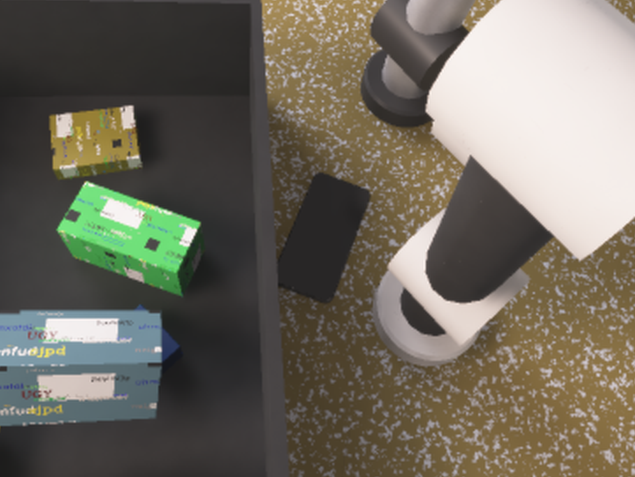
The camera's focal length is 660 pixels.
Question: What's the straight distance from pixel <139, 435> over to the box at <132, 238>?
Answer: 19.1cm

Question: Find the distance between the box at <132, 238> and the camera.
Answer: 66.0cm

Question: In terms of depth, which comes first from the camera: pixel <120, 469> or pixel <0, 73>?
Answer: Pixel <120, 469>

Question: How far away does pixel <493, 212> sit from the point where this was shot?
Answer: 35.5cm

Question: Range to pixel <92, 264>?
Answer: 72.4cm

